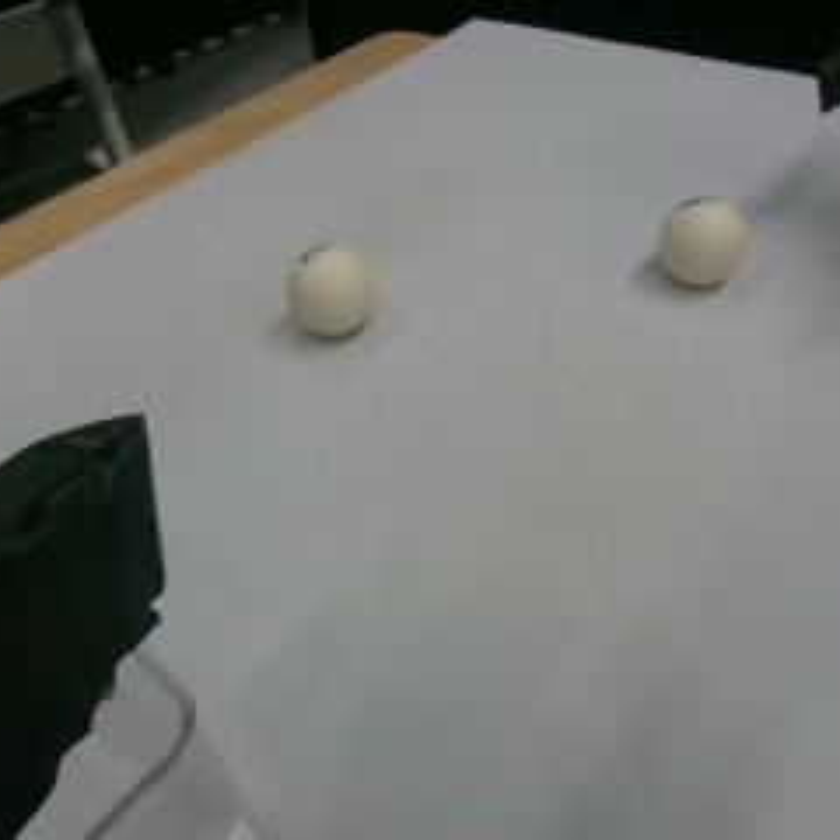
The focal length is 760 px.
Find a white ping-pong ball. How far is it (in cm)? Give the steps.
Position in the image: (701, 236)
Opposite edges: (659, 241), (747, 241)
Span in the image = 747 - 659 = 88 px
Physical span: about 3.9 cm
Distance = focal length * physical span / span in the image = 760 * 3.9 / 88 = 33.7 cm
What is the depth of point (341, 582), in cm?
26.2
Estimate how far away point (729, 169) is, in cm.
44.5
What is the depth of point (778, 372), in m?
0.324
